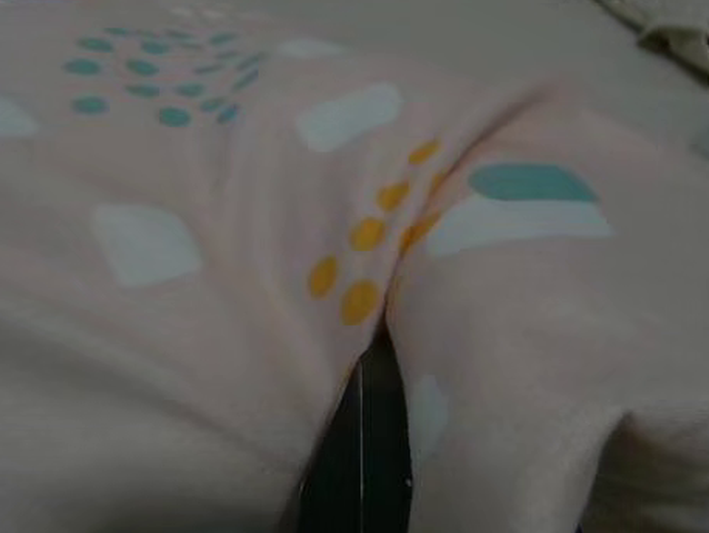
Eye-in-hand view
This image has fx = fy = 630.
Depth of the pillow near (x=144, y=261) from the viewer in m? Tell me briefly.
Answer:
It's about 0.098 meters away.
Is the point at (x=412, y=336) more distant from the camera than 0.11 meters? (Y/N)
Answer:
N
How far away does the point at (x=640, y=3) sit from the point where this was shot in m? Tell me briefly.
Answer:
It's 0.750 meters away.
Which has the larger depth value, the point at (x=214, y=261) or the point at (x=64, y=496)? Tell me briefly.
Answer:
The point at (x=214, y=261) lies farther out.
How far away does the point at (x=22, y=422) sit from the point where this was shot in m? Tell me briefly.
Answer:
Its depth is about 0.078 meters.
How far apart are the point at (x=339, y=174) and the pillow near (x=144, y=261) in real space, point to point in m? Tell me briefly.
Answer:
0.037 meters or so.
